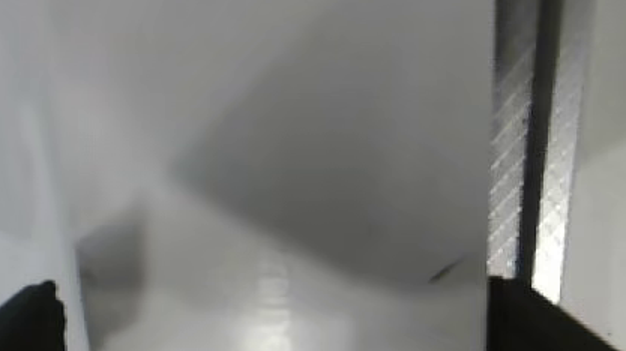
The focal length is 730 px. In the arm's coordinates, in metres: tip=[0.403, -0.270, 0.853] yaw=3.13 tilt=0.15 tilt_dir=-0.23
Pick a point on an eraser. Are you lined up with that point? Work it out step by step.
Eraser: pixel (272, 140)
Going straight down, the gripper lands at: (268, 328)
Error right in the image: about 0.002 m
Error up in the image: about 0.036 m
Image right, in the arm's axes = (cos(yaw), sin(yaw)) = (cos(3.13), sin(3.13)) = (-1.000, 0.012)
Image up, in the arm's axes = (-sin(yaw), cos(yaw)) = (-0.012, -1.000)
Move = error right * image right + error up * image up = 0.002 * (-1.000, 0.012) + 0.036 * (-0.012, -1.000) = (-0.002, -0.036) m
New position = tip + move = (0.403, -0.270) + (-0.002, -0.036) = (0.401, -0.306) m
Length of the move = sqrt((-0.002)^2 + (-0.036)^2) = 0.036 m
Lined up (within 0.02 m)? 0.036 >= 0.02, so no
